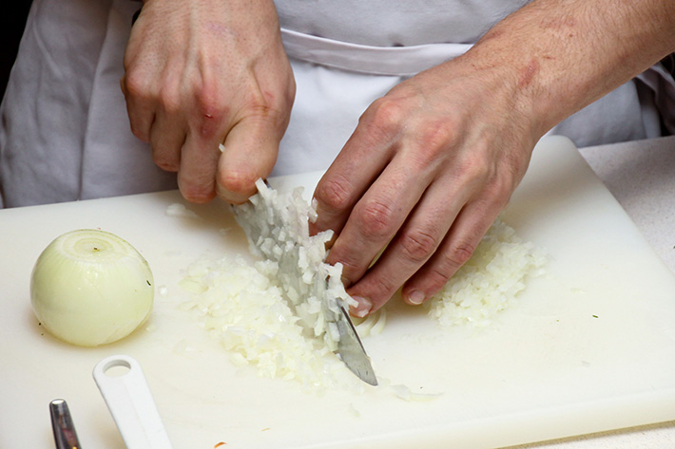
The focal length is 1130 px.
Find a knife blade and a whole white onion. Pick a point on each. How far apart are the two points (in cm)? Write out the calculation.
Knife blade: at (288, 252), depth ≈ 78.1 cm
Whole white onion: at (91, 288), depth ≈ 71.6 cm
Gap in the image plane ≈ 12.4 cm
Depth gap = 78.1 - 71.6 = 6.5 cm
Straight-line distance = √(gap in the image plane² + depth gap²) = √(12.4² + 6.5²) = 14.0 cm
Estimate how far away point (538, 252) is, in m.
0.825
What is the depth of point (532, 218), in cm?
87.3
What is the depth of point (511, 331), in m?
0.769
